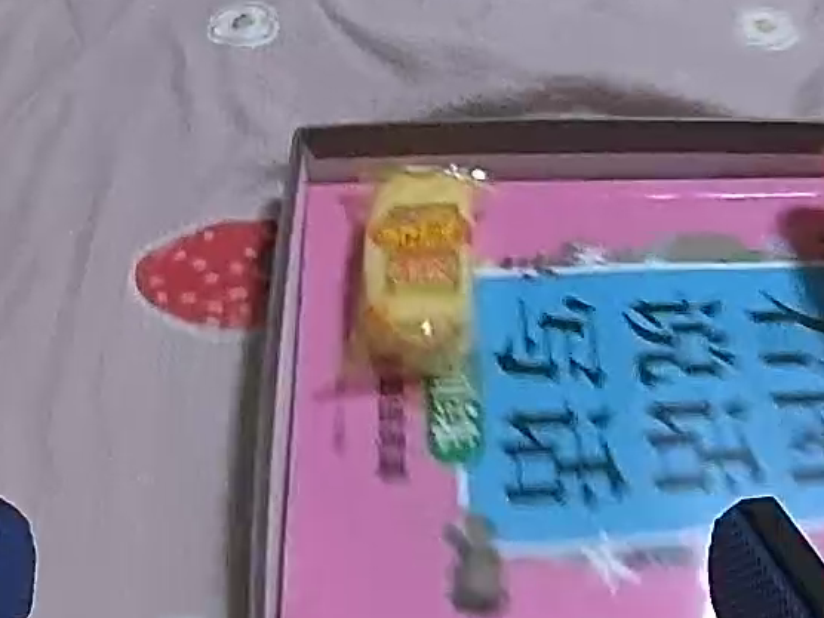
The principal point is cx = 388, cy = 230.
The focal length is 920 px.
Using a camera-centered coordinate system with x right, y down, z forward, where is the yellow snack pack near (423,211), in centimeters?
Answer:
[1.6, -1.6, 34.2]
